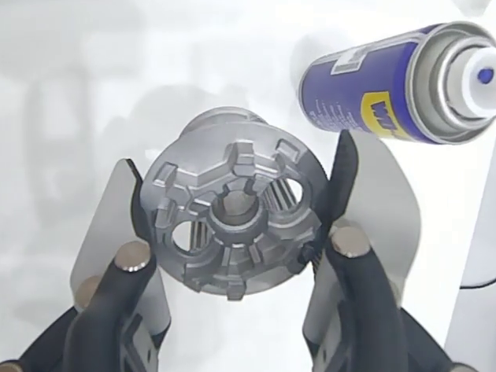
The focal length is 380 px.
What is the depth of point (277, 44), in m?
0.211
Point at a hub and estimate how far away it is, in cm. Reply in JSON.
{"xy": [232, 231], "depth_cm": 10.6}
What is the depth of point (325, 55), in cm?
21.9
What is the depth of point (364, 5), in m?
0.221
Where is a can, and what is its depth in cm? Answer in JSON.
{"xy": [388, 93], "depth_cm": 13.9}
